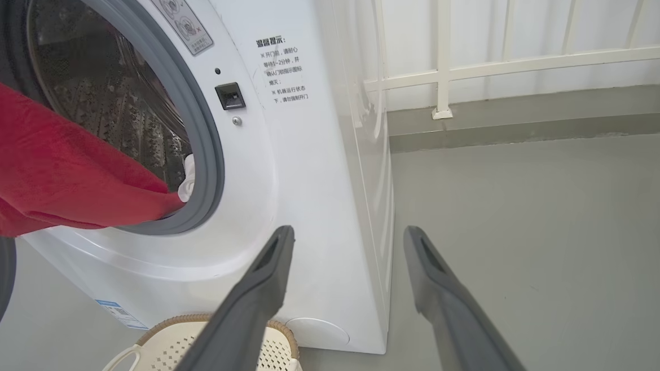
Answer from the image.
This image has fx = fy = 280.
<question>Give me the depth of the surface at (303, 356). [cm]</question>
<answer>50.4 centimetres</answer>
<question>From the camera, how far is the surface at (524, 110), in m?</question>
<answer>1.032 metres</answer>
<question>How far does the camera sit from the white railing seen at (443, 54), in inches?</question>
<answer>40.5 inches</answer>
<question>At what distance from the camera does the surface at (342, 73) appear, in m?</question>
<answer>0.248 metres</answer>
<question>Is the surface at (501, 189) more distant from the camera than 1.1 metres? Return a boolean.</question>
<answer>false</answer>
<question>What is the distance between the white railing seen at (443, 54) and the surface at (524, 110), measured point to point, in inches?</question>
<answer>14.8 inches</answer>
